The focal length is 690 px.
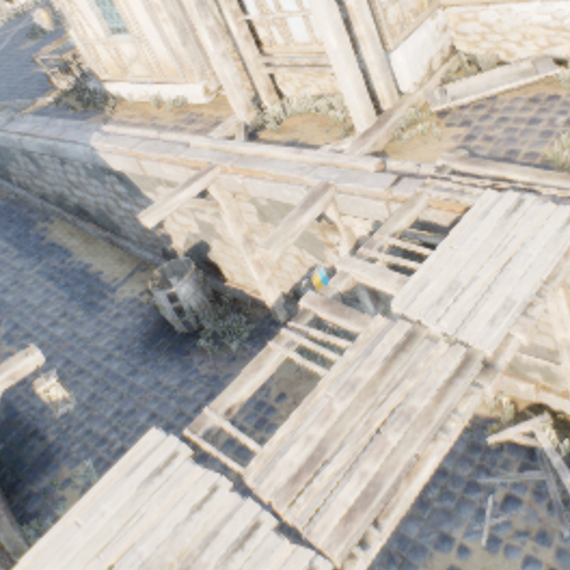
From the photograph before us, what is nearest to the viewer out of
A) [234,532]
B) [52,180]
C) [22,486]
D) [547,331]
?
[234,532]

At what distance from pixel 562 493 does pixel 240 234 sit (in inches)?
238

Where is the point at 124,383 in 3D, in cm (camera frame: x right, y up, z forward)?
(-292, -164, 1365)

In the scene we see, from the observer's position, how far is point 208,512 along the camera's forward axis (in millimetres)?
6263

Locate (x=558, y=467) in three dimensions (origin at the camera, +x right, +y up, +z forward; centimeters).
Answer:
(337, -213, 904)

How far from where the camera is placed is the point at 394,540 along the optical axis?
9.49 meters

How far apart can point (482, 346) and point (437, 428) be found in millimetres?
859

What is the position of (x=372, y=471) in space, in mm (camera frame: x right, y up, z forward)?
(714, -1406, 5960)

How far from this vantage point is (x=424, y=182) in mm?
8630

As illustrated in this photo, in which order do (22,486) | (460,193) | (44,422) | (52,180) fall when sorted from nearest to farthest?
(460,193) → (22,486) → (44,422) → (52,180)

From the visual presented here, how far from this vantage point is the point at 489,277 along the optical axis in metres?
6.90

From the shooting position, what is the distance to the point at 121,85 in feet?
50.2

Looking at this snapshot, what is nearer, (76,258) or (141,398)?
(141,398)

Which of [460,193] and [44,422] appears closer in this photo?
[460,193]

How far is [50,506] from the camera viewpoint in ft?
40.0

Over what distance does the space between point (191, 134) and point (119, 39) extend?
11.4 ft

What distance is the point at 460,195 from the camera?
821 centimetres

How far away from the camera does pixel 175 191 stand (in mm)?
11031

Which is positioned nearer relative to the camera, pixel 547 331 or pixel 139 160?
pixel 547 331

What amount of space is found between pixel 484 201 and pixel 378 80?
3108mm

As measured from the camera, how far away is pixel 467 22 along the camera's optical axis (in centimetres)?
1025

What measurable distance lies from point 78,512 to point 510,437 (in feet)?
18.1

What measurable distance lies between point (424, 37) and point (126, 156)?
6.11m
